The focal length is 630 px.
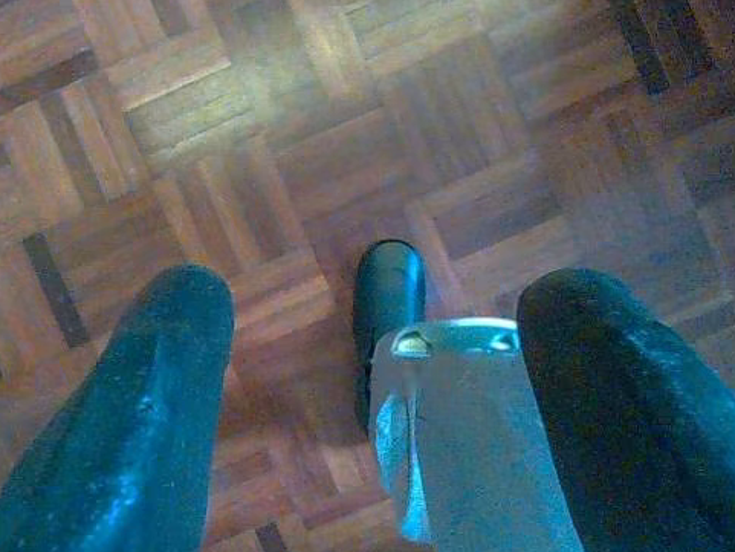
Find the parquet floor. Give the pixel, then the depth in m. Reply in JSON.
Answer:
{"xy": [223, 69], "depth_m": 0.633}

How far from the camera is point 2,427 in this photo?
2.131ft

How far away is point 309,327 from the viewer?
655mm

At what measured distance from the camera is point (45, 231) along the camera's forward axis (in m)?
0.640

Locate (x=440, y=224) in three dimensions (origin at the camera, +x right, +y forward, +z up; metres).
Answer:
(0.075, 0.652, 0.055)

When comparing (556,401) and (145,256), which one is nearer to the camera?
(556,401)

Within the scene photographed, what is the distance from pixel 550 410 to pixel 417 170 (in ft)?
1.864

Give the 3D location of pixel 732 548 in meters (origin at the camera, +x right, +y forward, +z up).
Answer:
(0.033, 0.057, -0.024)

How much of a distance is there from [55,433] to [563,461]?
0.220 feet

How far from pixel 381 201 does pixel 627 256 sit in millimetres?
265

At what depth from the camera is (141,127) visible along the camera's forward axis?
63.5 centimetres

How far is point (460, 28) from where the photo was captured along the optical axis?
64.0cm

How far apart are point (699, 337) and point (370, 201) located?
1.239ft

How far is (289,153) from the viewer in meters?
0.641

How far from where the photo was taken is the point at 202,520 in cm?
7.6

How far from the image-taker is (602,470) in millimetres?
77
